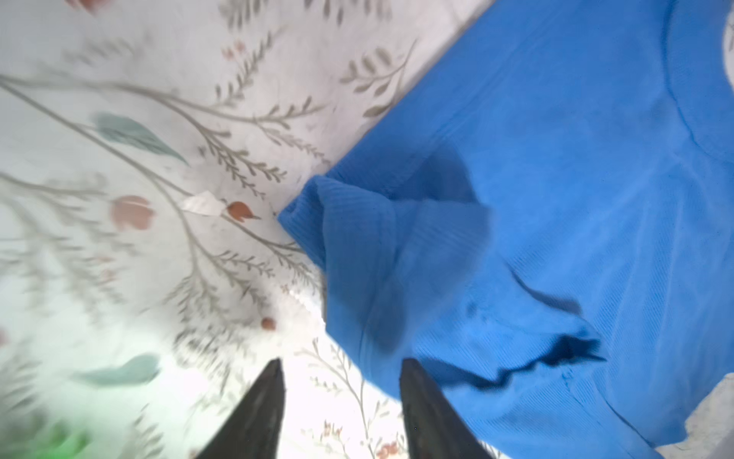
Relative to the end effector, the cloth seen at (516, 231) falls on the right.
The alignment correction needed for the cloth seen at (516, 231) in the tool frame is 0.082 m right and 0.031 m up.
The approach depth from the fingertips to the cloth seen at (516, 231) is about 0.046 m.
